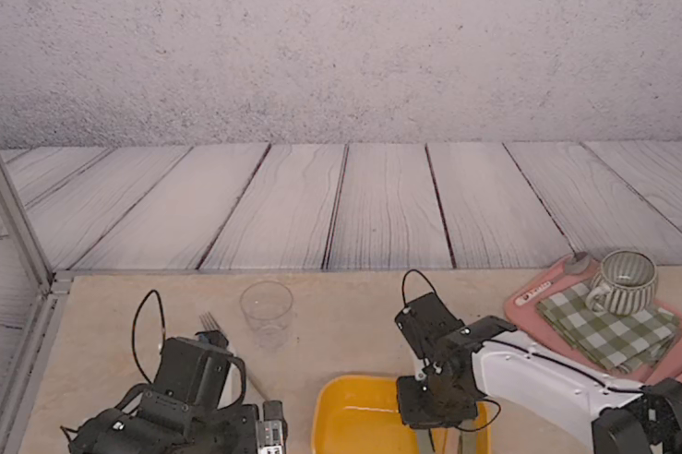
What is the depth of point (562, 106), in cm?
103.4
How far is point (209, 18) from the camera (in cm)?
93.4
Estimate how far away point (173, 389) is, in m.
0.61
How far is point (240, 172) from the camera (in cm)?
111.8
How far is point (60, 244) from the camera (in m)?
1.22
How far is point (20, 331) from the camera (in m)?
1.21
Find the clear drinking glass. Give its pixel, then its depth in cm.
(268, 320), 114.7 cm
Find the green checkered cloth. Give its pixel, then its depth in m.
(623, 343), 1.120 m
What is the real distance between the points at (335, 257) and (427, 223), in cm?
17.5
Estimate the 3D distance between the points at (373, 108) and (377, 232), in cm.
24.0
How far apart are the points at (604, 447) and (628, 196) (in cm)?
73.2
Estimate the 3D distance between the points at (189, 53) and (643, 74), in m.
0.64
